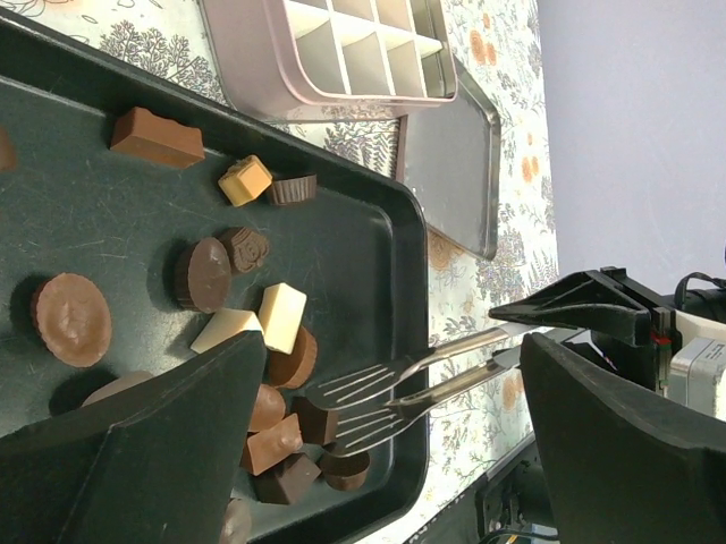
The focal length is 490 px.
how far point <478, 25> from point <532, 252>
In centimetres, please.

Roughly 29.6 centimetres in a straight line.

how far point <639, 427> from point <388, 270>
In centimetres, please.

Roughly 31.5 centimetres in a straight line.

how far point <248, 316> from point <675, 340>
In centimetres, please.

Roughly 24.3 centimetres in a straight line.

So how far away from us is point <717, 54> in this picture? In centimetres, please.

Somewhere near 66.0 centimetres.

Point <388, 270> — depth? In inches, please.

15.2 inches or so.

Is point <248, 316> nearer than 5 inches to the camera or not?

no

